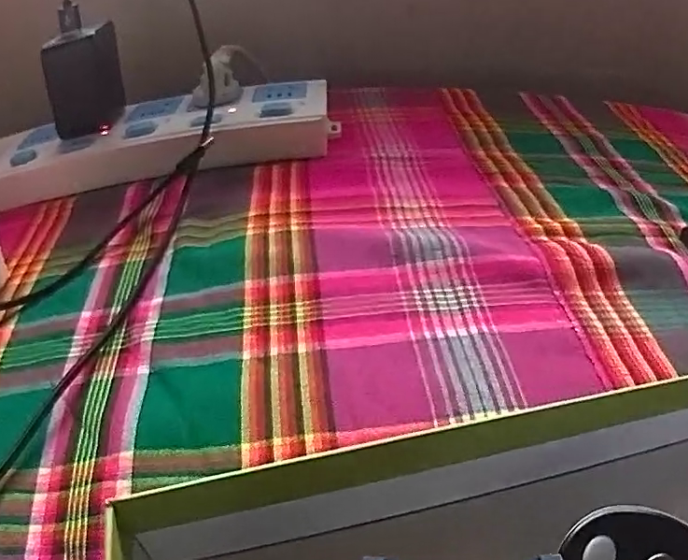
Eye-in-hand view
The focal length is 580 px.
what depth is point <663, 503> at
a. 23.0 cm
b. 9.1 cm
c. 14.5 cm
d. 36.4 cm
c.
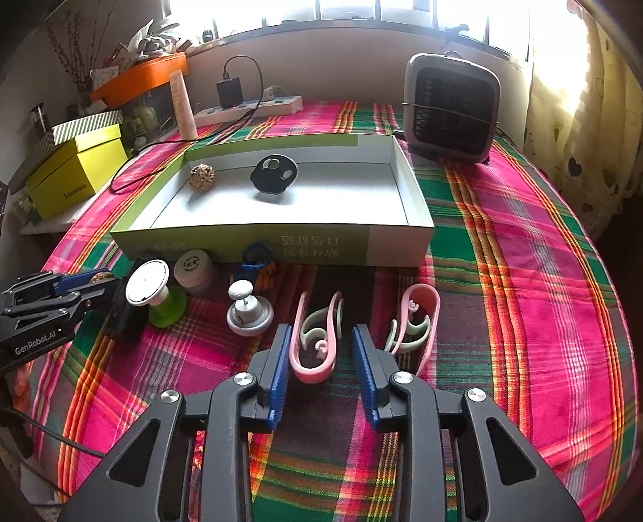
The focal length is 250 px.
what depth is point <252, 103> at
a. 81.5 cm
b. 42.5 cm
b.
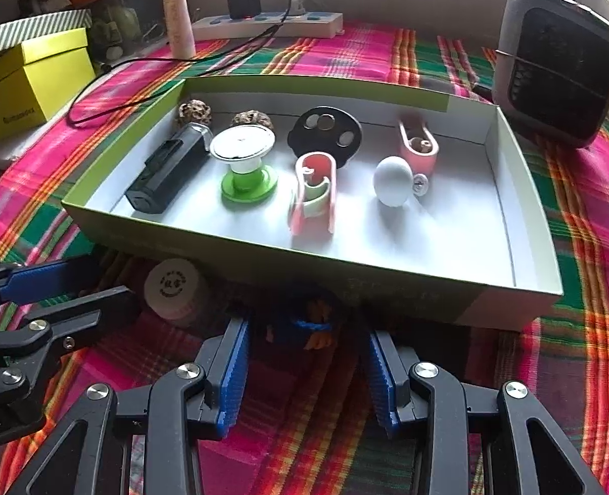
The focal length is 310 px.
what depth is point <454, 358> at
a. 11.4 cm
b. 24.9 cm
a.
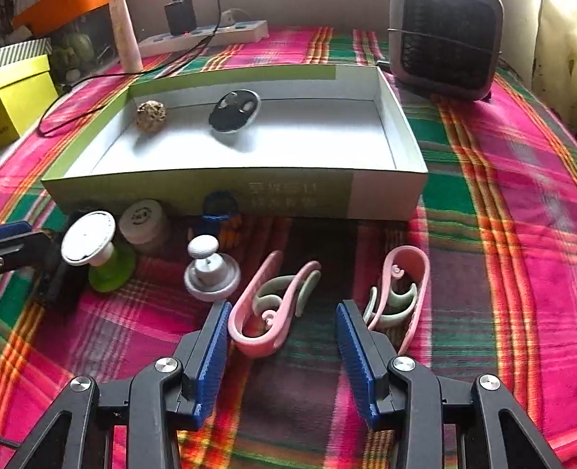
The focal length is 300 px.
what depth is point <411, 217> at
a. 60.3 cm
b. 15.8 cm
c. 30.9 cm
b.
